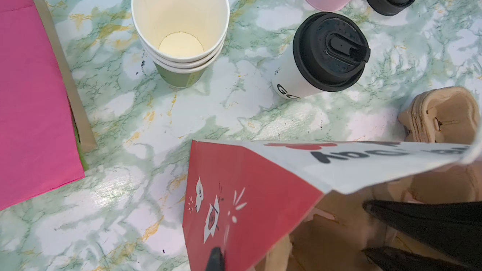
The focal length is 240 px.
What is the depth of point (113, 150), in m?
0.33
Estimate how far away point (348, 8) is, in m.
0.43
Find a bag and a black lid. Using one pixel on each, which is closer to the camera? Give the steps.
Bag: pixel (275, 198), depth ≈ 6.8 cm
Black lid: pixel (331, 46), depth ≈ 26.8 cm
Compare the depths: 6.8 < 26.8
Answer: bag
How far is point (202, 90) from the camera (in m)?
0.36
